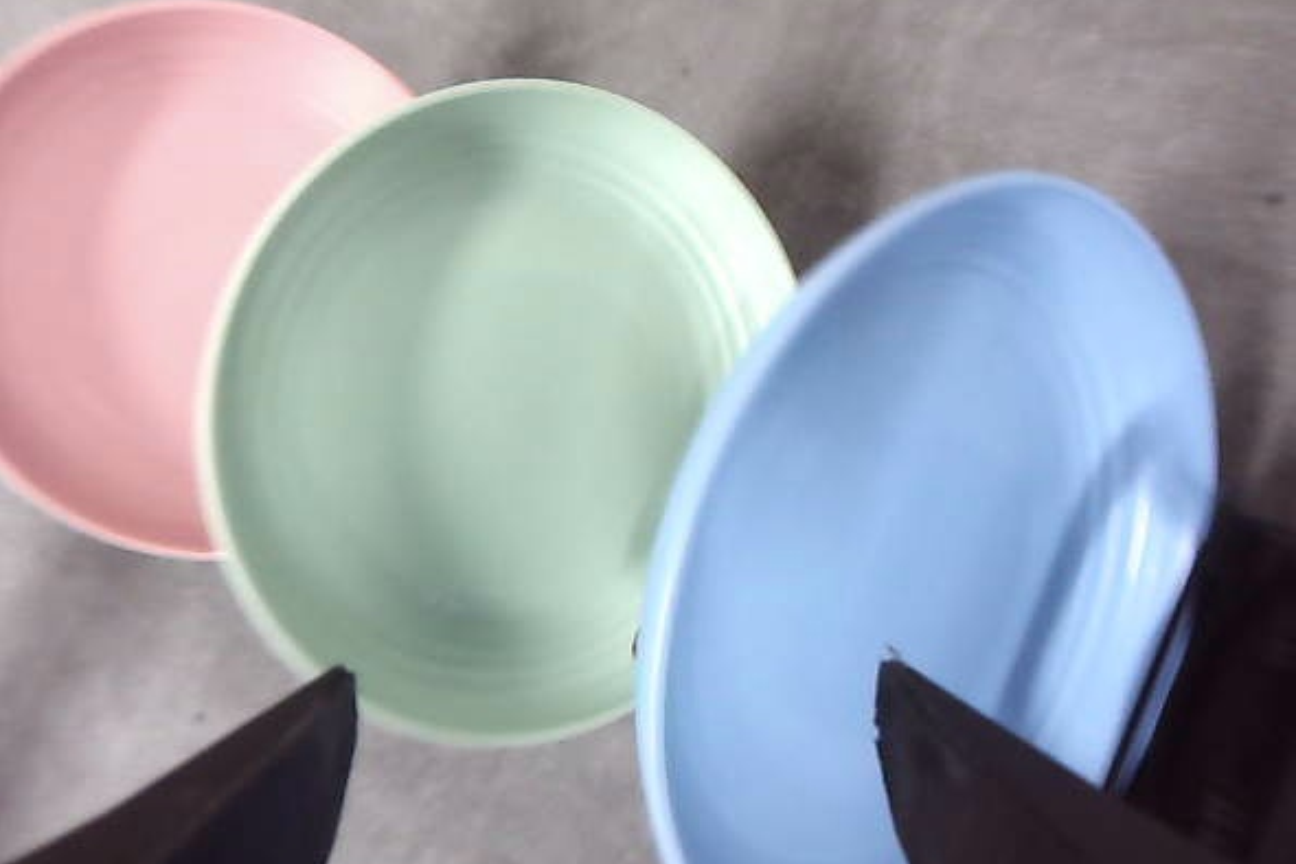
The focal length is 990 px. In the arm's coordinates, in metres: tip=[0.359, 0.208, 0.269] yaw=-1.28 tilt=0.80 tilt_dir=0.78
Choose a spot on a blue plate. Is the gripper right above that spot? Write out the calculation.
Blue plate: pixel (946, 571)
Spot straight below the gripper: (919, 757)
Error right in the image ≈ 0.022 m
Error up in the image ≈ 0.045 m
Image right, in the arm's axes = (cos(yaw), sin(yaw)) = (cos(-1.28), sin(-1.28)) = (0.287, -0.958)
Image up, in the arm's axes = (-sin(yaw), cos(yaw)) = (0.958, 0.287)
Move = error right × image right + error up × image up = 0.022 × (0.287, -0.958) + 0.045 × (0.958, 0.287) = (0.049, -0.008) m
Goal = tip + move = (0.359, 0.208) + (0.049, -0.008) = (0.408, 0.200) m
Length of the move = √(0.049² + (-0.008)²) = 0.050 m
Lined up (within 0.02 m)? 0.050 ≥ 0.02, so no
